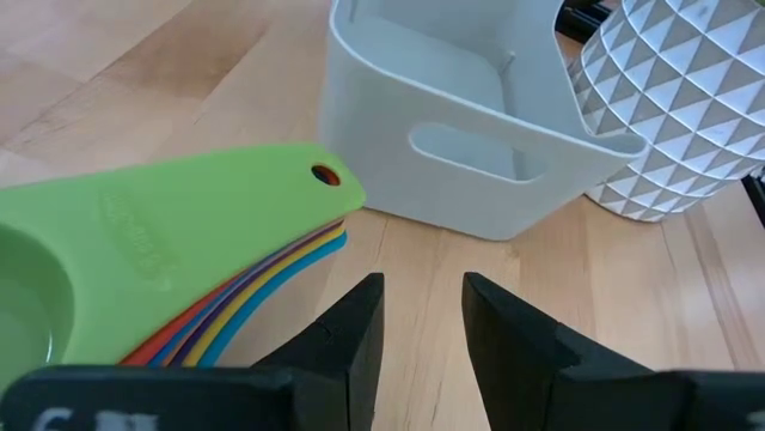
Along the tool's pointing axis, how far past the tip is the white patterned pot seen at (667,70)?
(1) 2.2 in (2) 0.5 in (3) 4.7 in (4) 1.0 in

(3)

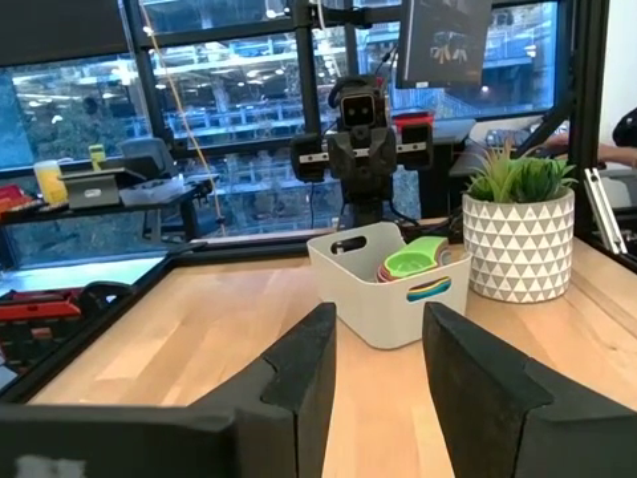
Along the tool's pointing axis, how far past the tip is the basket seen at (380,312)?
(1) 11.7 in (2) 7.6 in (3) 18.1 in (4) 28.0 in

(1)

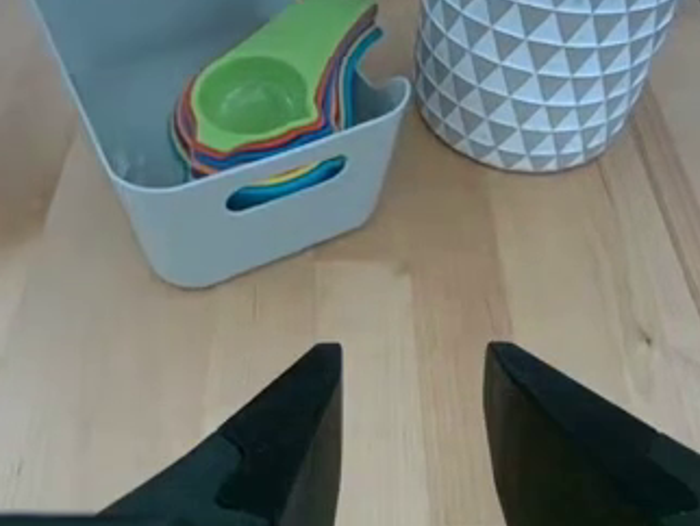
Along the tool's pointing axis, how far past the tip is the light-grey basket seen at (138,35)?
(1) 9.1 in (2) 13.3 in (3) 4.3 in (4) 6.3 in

(2)

